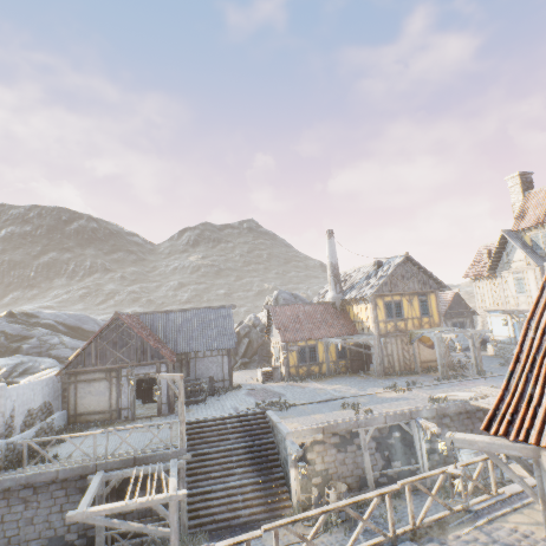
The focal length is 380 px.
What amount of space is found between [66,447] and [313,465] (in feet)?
37.3

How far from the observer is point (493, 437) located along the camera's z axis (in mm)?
7104

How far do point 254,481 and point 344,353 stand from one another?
14964 millimetres

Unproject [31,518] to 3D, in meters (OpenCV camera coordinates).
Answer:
(-9.17, 9.26, 15.05)

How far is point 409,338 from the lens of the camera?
28943mm

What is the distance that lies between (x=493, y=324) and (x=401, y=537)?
29.7 metres

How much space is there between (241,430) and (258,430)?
0.87 metres

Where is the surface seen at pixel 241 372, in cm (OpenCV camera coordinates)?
(-287, 906, 3540)

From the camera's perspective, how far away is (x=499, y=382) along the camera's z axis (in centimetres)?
2390

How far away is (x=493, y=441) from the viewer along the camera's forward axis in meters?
6.95

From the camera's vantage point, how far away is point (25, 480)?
1511 cm

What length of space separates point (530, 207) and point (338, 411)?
2171 cm

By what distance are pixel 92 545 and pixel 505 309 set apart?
99.1 feet

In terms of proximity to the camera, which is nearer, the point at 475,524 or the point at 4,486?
the point at 475,524

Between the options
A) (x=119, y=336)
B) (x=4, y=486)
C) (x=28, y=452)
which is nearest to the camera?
(x=4, y=486)

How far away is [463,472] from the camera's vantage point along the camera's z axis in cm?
717

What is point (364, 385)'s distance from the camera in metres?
25.9

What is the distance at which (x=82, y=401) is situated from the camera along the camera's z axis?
2133cm

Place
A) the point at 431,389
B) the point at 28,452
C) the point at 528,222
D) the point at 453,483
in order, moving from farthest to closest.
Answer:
the point at 528,222 > the point at 431,389 > the point at 28,452 > the point at 453,483

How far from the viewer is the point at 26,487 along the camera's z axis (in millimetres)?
15258

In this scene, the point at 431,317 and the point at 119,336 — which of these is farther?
the point at 431,317

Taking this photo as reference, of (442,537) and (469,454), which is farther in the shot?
(469,454)

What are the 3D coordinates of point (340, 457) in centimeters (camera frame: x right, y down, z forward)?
(313, 847, 1816)
